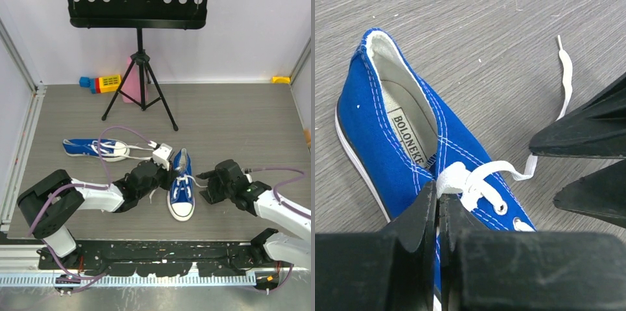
What's the distance from my viewpoint to the shoe at (390, 138)? I need it in centimeters. Number only. 16.4
Which of these is closer to the viewer: pixel (321, 270) or pixel (618, 128)? pixel (321, 270)
Compute the norm of the vector from the shoe at (390, 138) to pixel (618, 128). I need it in centimeters. Number only. 12.4
What's the distance to pixel (456, 121) from the camera position? I need it in centimeters. Number only. 17.8
In this picture, how far from the camera is pixel (443, 113)? I need it in centimeters. Number only. 17.4
I'm trying to figure out if pixel (493, 101) or pixel (431, 140) is closer to the camera. Which? pixel (431, 140)
